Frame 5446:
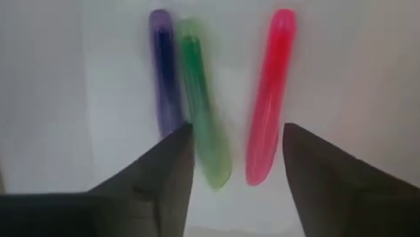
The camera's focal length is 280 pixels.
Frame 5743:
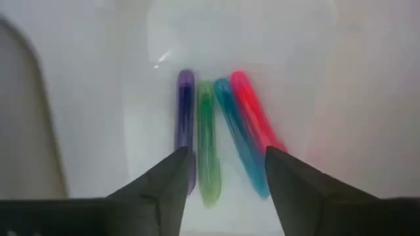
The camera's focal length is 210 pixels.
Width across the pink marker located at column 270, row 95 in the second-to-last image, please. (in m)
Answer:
Just about 0.012 meters.
